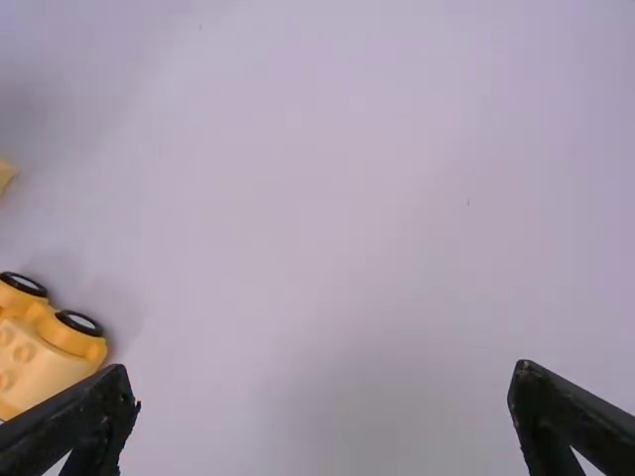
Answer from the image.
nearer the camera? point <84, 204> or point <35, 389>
In the depth comparison of point <84, 204> and point <35, 389>, the closer one is point <35, 389>.
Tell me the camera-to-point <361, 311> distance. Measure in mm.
The depth of point <361, 311> is 234 millimetres.
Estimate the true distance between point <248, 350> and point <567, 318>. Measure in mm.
A string stretched from point <248, 350> to point <567, 318> would measure 187 millimetres.
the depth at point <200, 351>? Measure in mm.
The camera sees point <200, 351> at a depth of 234 millimetres.
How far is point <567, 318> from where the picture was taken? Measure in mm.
Point <567, 318> lies at roughly 224 millimetres from the camera.
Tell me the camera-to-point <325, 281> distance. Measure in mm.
Along the camera's viewing axis, point <325, 281> is 240 millimetres out.
